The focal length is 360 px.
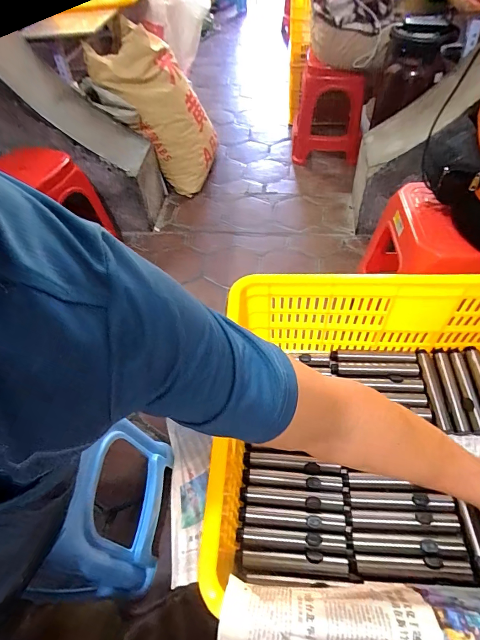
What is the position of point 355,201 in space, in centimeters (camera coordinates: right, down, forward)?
(50.7, -51.7, 157.5)

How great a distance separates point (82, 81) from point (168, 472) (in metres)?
1.524

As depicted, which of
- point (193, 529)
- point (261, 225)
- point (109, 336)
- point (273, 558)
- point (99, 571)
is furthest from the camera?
point (261, 225)

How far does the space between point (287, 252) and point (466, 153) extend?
2.648ft

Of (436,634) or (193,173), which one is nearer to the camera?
(436,634)

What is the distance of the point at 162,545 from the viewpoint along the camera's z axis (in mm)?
843

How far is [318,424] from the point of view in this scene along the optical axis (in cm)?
31.5

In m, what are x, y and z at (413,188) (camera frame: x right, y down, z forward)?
(0.443, -0.336, 0.918)

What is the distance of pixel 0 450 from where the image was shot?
0.774ft

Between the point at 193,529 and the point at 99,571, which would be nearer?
the point at 99,571

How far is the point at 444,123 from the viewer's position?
106.6 cm

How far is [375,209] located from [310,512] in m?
1.175

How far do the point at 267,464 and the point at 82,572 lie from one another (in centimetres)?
36.7

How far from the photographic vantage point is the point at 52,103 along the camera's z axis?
4.146ft

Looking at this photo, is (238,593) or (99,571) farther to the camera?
(99,571)

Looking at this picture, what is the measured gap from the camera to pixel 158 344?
0.214 metres

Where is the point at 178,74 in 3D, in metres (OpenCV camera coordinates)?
(-0.254, -1.014, 1.489)

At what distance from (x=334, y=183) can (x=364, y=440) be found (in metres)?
1.701

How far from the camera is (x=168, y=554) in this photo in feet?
2.690

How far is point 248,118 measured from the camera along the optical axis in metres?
2.487

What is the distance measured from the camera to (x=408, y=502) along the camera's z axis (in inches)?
20.37

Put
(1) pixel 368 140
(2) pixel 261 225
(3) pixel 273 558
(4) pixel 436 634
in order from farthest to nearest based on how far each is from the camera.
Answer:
(2) pixel 261 225 > (1) pixel 368 140 > (3) pixel 273 558 > (4) pixel 436 634

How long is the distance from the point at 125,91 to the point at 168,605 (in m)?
1.717
